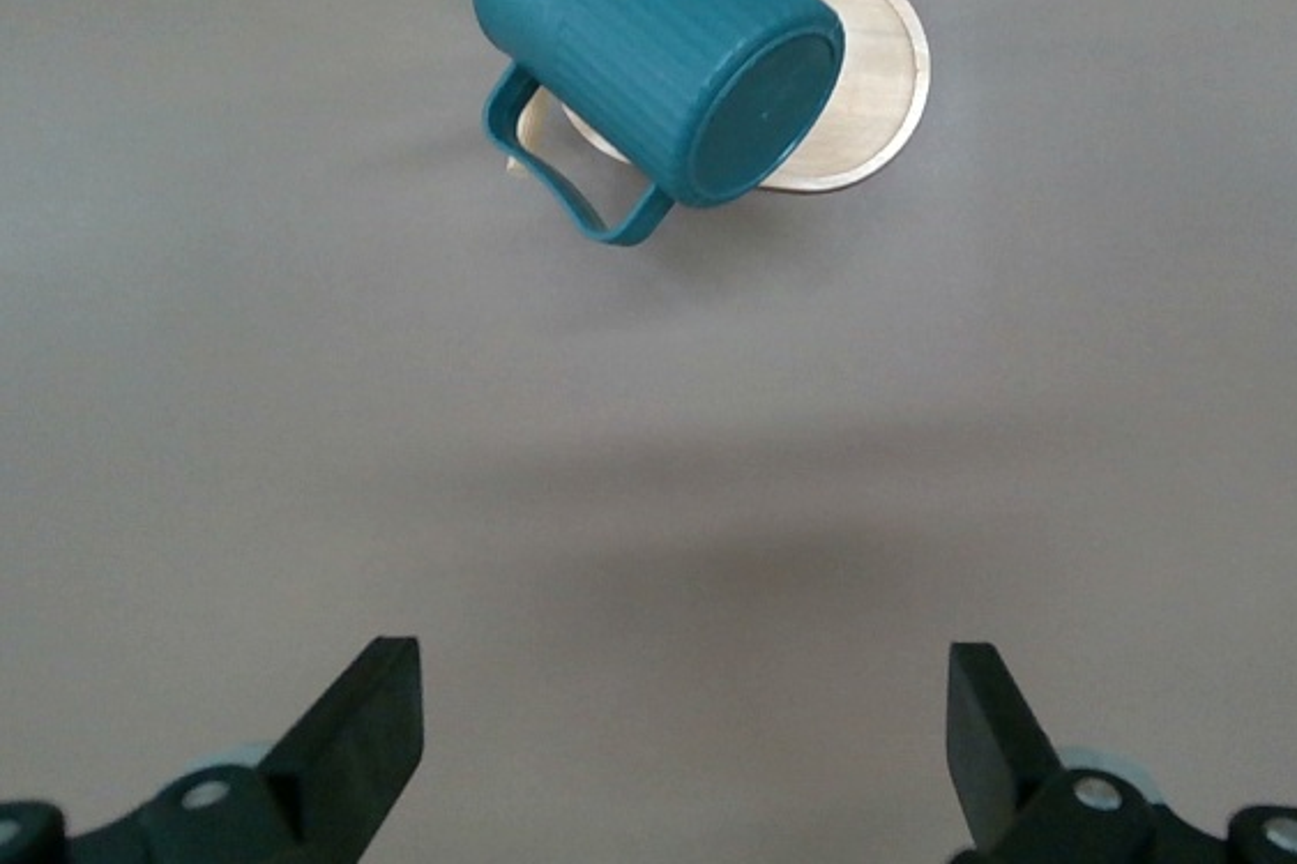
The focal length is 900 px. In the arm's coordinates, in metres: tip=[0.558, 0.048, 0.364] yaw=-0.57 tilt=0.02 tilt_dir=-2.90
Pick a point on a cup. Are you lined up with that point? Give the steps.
Cup: at (627, 1)
Where the gripper would land: (735, 363)
Gap right in the image ≈ -0.022 m
Gap up in the image ≈ 0.144 m
Image right, in the arm's axes = (cos(yaw), sin(yaw)) = (cos(-0.57), sin(-0.57)) = (0.842, -0.540)
Image up, in the arm's axes = (-sin(yaw), cos(yaw)) = (0.540, 0.842)
Move = gap right * image right + gap up * image up = -0.022 * (0.842, -0.540) + 0.144 * (0.540, 0.842) = (0.059, 0.133) m
New position = tip + move = (0.558, 0.048) + (0.059, 0.133) = (0.617, 0.181) m
Distance to move = sqrt(0.059^2 + 0.133^2) = 0.145 m
Lined up (within 0.02 m)? 0.145 >= 0.02, so no
